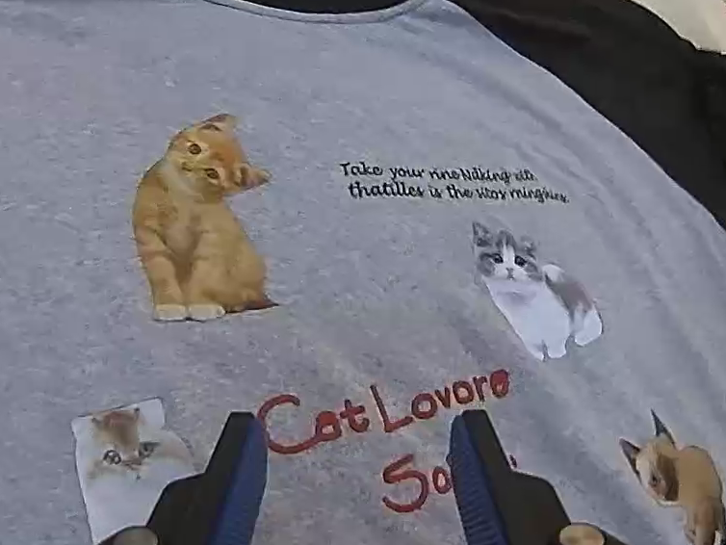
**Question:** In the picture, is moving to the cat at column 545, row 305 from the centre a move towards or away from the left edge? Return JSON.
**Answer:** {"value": "away from"}

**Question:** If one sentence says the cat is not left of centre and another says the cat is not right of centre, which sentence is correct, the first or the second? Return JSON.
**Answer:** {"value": "the first"}

